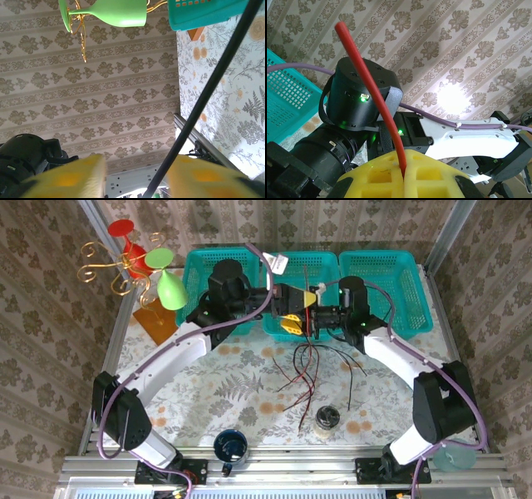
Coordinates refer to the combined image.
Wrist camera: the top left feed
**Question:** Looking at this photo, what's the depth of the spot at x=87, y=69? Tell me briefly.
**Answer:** About 677 mm from the camera.

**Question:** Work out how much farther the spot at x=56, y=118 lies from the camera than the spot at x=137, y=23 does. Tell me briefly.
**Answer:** 365 mm.

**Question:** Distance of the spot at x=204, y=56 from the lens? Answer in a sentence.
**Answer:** The depth is 451 mm.

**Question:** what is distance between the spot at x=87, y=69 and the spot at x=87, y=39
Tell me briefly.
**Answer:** About 120 mm, straight-line.

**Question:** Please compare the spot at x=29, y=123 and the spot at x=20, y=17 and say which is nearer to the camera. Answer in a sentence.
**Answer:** The spot at x=20, y=17 is nearer.

